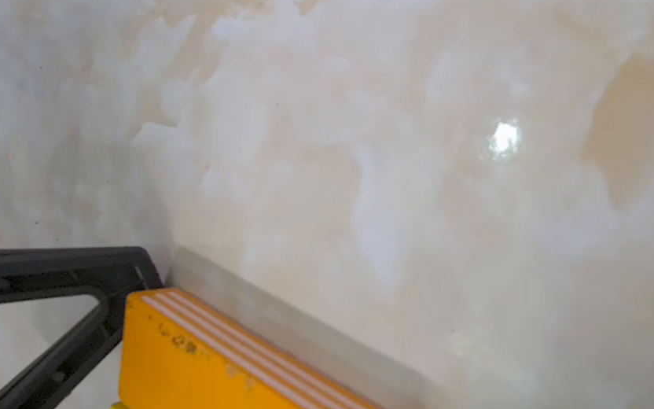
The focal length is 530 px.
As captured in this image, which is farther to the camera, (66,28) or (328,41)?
(66,28)

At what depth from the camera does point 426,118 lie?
10.1 centimetres

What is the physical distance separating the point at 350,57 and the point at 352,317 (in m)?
0.051

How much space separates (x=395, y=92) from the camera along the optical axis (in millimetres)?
106

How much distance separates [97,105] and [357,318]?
5.09 inches

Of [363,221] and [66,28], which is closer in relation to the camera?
[363,221]

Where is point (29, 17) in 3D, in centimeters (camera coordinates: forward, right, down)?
(24.2, -11.2, -6.6)

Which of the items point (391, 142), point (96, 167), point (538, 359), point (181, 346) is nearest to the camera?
point (538, 359)

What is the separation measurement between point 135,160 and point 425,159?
0.355 feet

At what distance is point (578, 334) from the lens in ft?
0.252

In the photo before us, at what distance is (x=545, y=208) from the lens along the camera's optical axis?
8.2cm

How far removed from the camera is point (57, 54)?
22.1 centimetres

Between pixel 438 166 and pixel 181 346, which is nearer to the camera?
pixel 438 166

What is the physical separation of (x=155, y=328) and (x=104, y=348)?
1.11 inches

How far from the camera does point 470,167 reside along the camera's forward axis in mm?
93

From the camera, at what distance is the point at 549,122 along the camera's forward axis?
0.083 meters

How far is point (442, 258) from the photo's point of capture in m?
0.096

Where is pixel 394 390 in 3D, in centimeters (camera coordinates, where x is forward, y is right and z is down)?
(10.2, 1.4, 3.5)

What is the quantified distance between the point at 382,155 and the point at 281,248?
0.115 feet

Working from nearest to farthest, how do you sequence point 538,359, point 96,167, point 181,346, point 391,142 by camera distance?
1. point 538,359
2. point 391,142
3. point 181,346
4. point 96,167

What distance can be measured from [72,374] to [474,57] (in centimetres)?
12.8

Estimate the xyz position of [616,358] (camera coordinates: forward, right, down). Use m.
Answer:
(0.072, 0.044, 0.022)

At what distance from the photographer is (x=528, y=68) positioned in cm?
8.6
